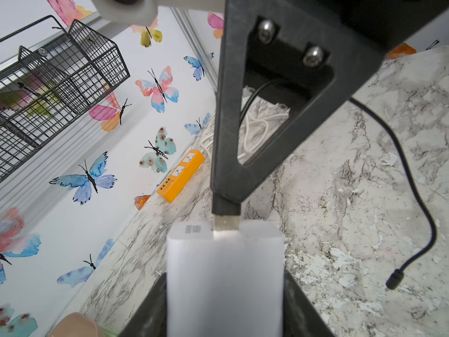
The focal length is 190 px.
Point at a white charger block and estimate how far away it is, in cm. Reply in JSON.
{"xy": [225, 268], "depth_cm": 7.0}
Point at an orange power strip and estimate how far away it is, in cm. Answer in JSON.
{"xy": [169, 190], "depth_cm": 49.2}
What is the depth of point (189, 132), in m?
0.728
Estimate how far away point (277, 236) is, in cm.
7.3
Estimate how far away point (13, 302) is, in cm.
41.2
